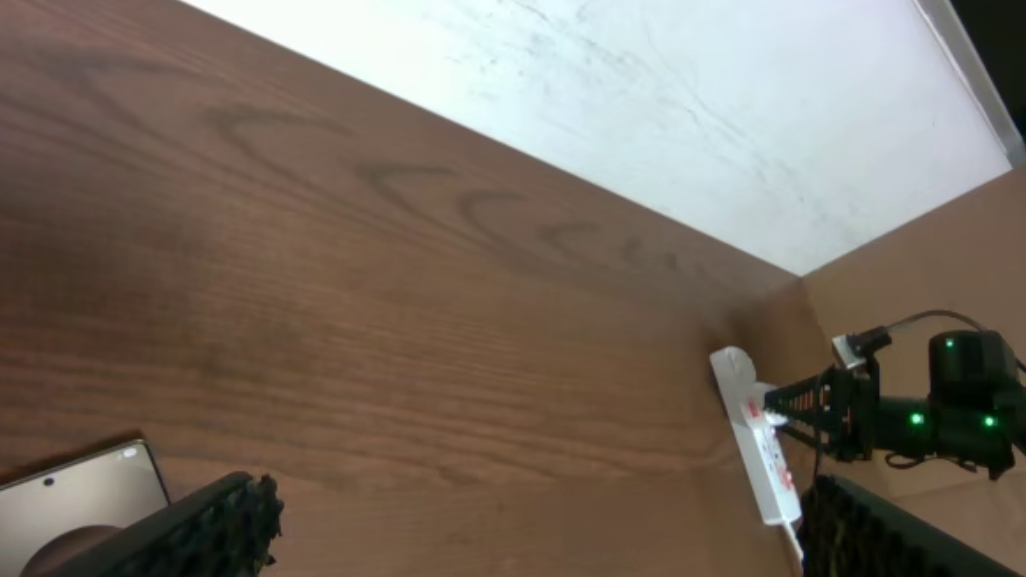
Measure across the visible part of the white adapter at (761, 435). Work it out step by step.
Actual size ≈ 20.4 cm
Edges: (732, 347), (790, 521)
Apparent size = √((790 - 732)² + (521 - 347)²) = 183 px
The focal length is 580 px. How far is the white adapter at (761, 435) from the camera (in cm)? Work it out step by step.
Distance from the camera = focal length · actual size / apparent size = 580 · 20.4 / 183 = 64.7 cm
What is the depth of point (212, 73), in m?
0.405
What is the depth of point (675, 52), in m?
0.555
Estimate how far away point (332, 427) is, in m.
0.353
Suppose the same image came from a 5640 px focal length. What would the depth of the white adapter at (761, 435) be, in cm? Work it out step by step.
Distance from the camera = focal length · actual size / apparent size = 5640 · 20.4 / 183 = 628.7 cm
